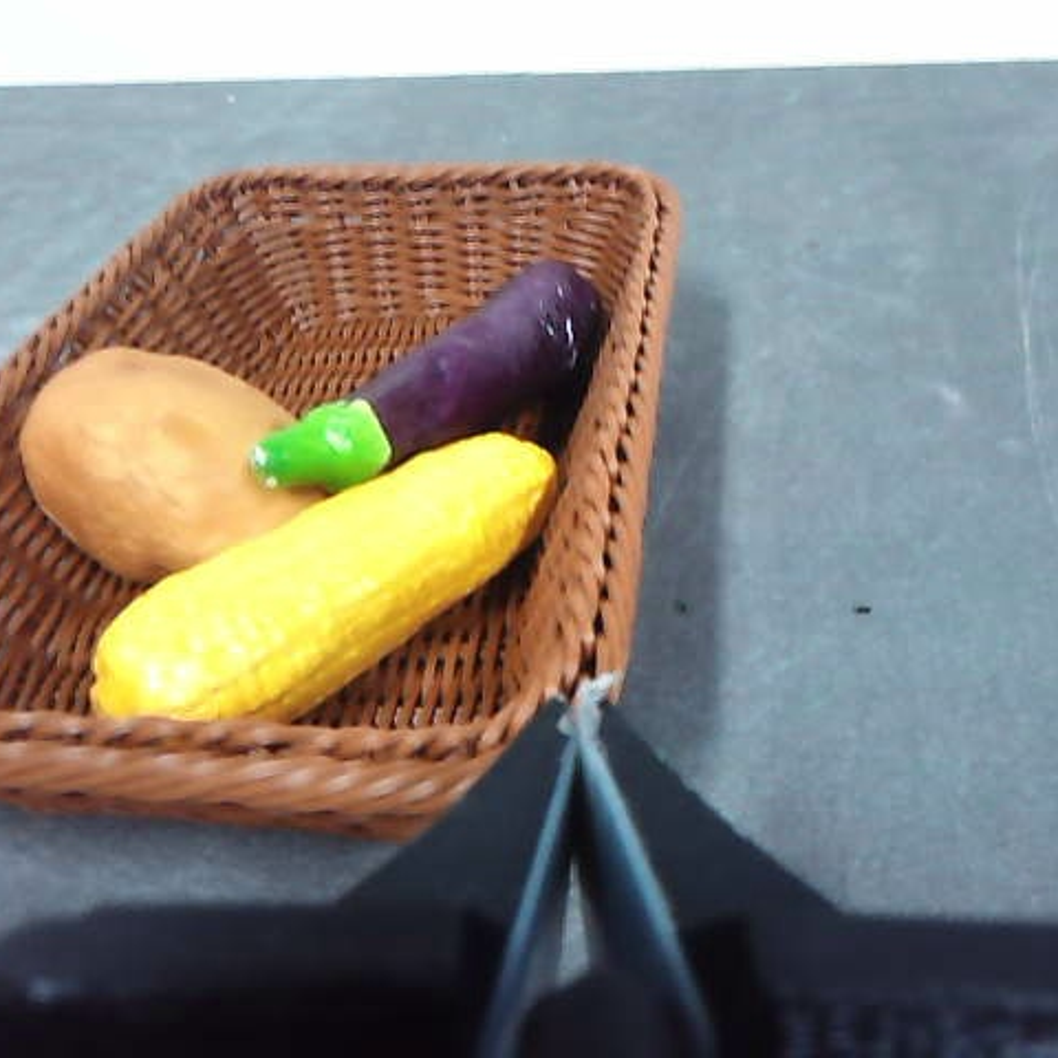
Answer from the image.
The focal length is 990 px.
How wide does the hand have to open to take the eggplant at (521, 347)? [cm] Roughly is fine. Roughly 3 cm.
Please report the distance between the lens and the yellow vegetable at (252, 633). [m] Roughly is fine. Roughly 0.22 m.
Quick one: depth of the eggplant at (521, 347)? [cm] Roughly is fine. Roughly 30 cm.
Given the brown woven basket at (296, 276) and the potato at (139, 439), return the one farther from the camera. The brown woven basket.
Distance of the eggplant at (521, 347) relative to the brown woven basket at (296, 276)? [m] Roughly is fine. Roughly 0.14 m.
